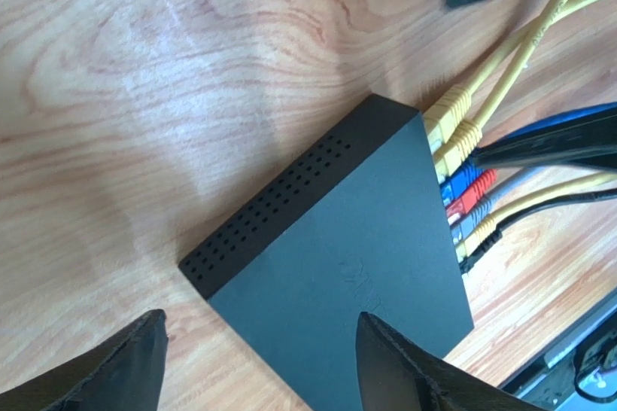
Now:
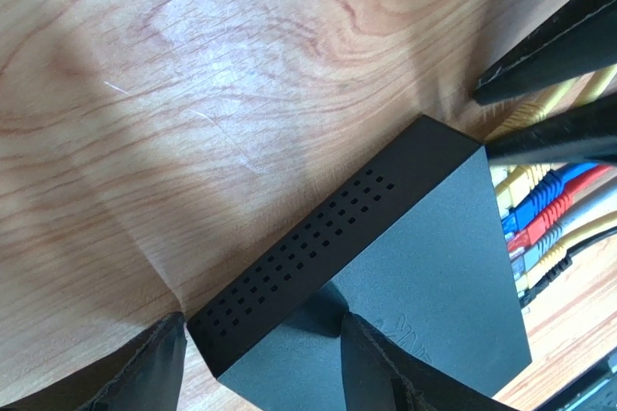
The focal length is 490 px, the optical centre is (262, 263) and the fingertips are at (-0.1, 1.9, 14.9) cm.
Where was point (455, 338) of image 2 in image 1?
[406, 292]
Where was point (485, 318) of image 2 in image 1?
[431, 277]
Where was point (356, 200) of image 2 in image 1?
[320, 158]
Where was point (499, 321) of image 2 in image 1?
[443, 282]
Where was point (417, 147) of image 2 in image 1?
[368, 116]
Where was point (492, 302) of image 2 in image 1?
[436, 262]
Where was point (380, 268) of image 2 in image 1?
[340, 214]
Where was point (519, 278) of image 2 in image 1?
[458, 245]
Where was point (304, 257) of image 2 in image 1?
[278, 204]
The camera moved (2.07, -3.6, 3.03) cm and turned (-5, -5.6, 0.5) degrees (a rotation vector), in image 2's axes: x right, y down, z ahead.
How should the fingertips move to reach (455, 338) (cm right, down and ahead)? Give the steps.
Same point in image 1: (406, 292)
Lens distortion: small
Without the rotation = (406, 292) rotated by (5, 5.6, -0.5) degrees = (460, 248)
Shift in y = 248 - 338 = -90 px
Pixels from centre = 248 - 263 = -15 px
Depth = (focal length * move down - pixels from centre * move ahead) / shift = (490 * (-3.6) - (-15) * 3.03) / (-90) = (-1764 - (-45.45)) / (-90) = -1718.55 / (-90) = 19.1 cm
Right of the camera = (x - centre x) * depth / focal length = (455 - 262) * 19.1 / 490 = 7.5 cm
Down from the camera = (y - centre y) * depth / focal length = (338 - 263) * 19.1 / 490 = 2.9 cm
From the fingertips = (right, down, depth) - fingertips = (7.5, 2.9, 19.1) - (-0.1, 1.9, 14.9) = (7.6, 1.0, 4.2) cm
Between the fingers? no
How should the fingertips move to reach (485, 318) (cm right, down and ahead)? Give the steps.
Same point in image 1: (431, 277)
Lens distortion: small
Without the rotation = (431, 277) rotated by (5, 5.6, -0.5) degrees = (487, 232)
Shift in y = 232 - 318 = -86 px
Pixels from centre = 232 - 263 = -31 px
Depth = (focal length * move down - pixels from centre * move ahead) / shift = (490 * (-3.6) - (-31) * 3.03) / (-86) = (-1764 - (-93.93)) / (-86) = -1670.07 / (-86) = 19.4 cm
Right of the camera = (x - centre x) * depth / focal length = (485 - 262) * 19.4 / 490 = 8.8 cm
Down from the camera = (y - centre y) * depth / focal length = (318 - 263) * 19.4 / 490 = 2.2 cm
From the fingertips = (right, down, depth) - fingertips = (8.8, 2.2, 19.4) - (-0.1, 1.9, 14.9) = (8.9, 0.3, 4.5) cm
Between the fingers? no
